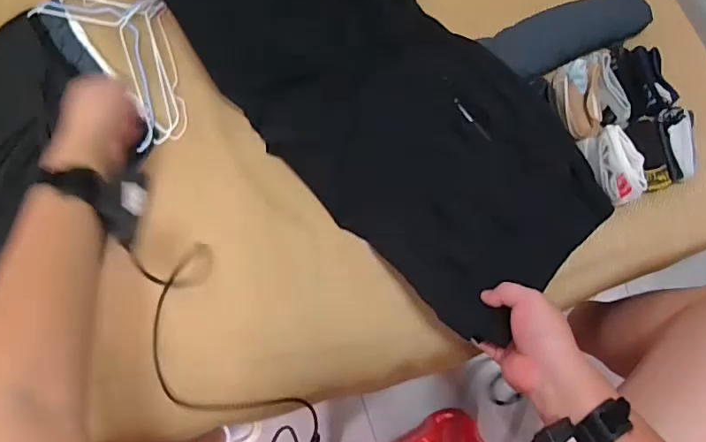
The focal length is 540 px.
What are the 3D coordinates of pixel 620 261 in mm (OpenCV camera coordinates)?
(325, 42, 598)

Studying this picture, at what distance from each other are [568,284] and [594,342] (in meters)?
0.157

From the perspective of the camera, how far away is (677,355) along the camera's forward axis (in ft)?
1.622

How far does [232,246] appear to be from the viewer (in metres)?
0.663

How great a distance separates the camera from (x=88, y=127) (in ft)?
1.500

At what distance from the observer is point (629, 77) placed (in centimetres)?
61.0

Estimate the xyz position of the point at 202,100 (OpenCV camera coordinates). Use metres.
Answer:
(-0.199, -0.165, 0.703)

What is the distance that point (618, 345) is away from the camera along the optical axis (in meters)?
0.643

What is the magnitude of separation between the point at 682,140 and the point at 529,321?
34.2cm

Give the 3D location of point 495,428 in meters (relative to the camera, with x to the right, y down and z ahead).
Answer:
(0.270, 0.373, 0.923)

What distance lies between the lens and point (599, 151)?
58.7 centimetres

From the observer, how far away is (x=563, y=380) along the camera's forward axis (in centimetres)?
44.5

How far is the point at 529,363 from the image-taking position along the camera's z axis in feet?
1.548

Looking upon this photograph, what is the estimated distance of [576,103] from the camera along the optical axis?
0.619m
